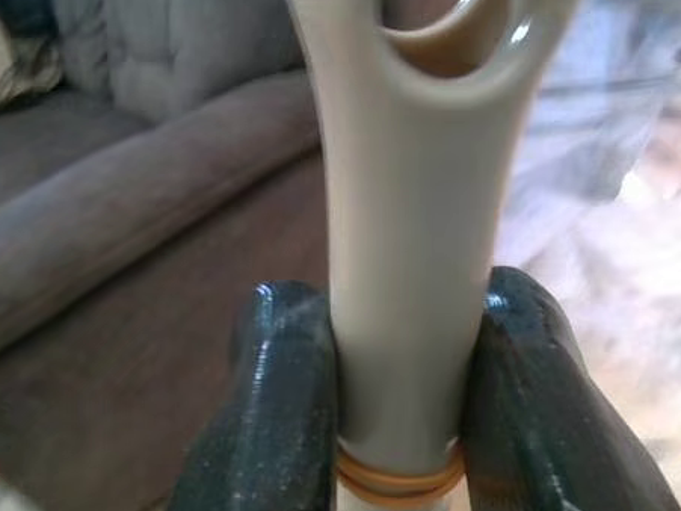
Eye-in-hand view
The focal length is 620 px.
Does the camera see the pale broom handle seen at column 417, row 221 from a shorter distance than the spot at column 187, row 142? Yep
Depth check: is the spot at column 187, row 2 in front of the spot at column 130, row 375 from the camera's point of view? Nope
Would you say the spot at column 228, row 238 sits under 150 centimetres away from the camera? Yep
Please verify whether the lens is less than 60 centimetres from the spot at column 579, row 219. Nope
Figure out whether the spot at column 390, row 186 or the spot at column 644, row 325 is nearer the camera. The spot at column 390, row 186
Give me the direct distance from the pale broom handle seen at column 417, row 221 to the spot at column 579, row 219. A rough figure will do. 133 centimetres
Estimate the real-world distance between the spot at column 130, row 375 and the spot at column 187, row 2. A rough figure will do. 54 centimetres
